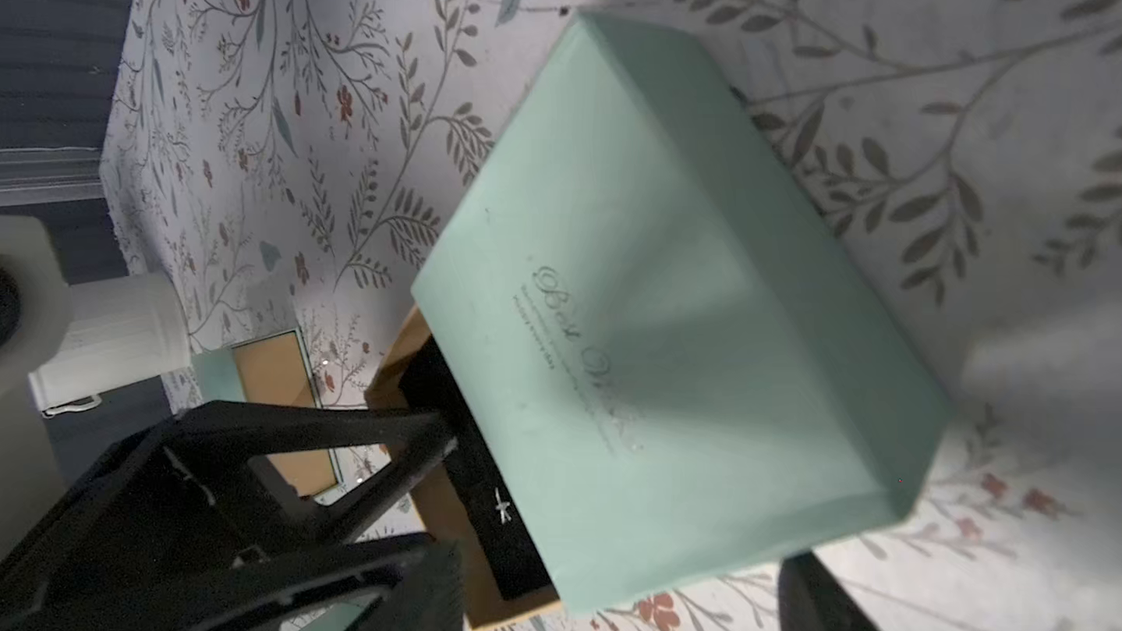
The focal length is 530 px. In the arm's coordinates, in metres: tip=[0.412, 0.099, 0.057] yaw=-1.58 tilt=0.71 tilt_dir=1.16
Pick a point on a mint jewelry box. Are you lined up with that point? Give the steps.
Mint jewelry box: at (706, 401)
Where the gripper would land if it went straight down: (642, 558)
Gap right in the image ≈ 0.013 m
Gap up in the image ≈ 0.033 m
Image right, in the arm's axes = (cos(yaw), sin(yaw)) = (cos(-1.58), sin(-1.58)) = (-0.009, -1.000)
Image up, in the arm's axes = (-sin(yaw), cos(yaw)) = (1.000, -0.009)
Move = gap right × image right + gap up × image up = 0.013 × (-0.009, -1.000) + 0.033 × (1.000, -0.009) = (0.033, -0.013) m
New position = tip + move = (0.412, 0.099) + (0.033, -0.013) = (0.445, 0.086) m
Length of the move = √(0.033² + (-0.013)²) = 0.035 m
Lined up (within 0.02 m)? 0.035 ≥ 0.02, so no
